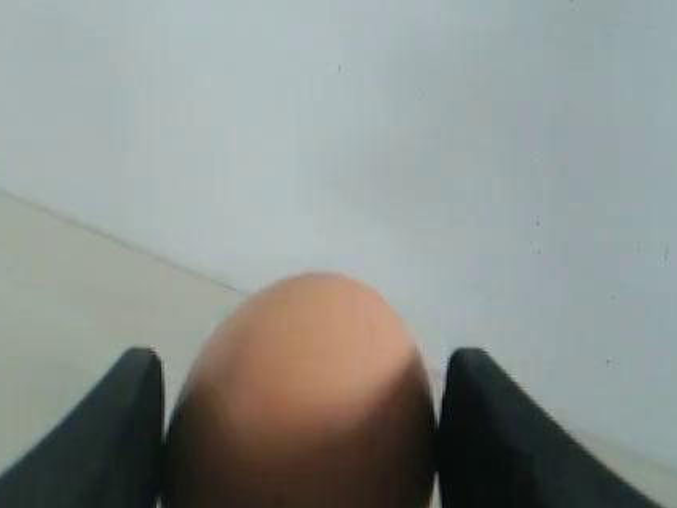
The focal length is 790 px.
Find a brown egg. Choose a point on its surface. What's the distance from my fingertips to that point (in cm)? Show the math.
Where the fingertips would meet: at (306, 405), depth ~ 12.0 cm
Brown egg: at (300, 488), depth ~ 10.1 cm
Ahead = object depth - fingertip depth = 10.1 - 12.0 = -1.9 cm
Right of the fingertips ~ -0.1 cm
Down from the fingertips ~ 0.5 cm
Straight-line distance = sqrt(ahead**2 + right**2 + down**2) = sqrt((-1.9)**2 + (-0.1)**2 + 0.5**2) = 2.0 cm
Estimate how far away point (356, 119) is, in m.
0.477
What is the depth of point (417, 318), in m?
0.485
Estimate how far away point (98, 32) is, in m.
0.613
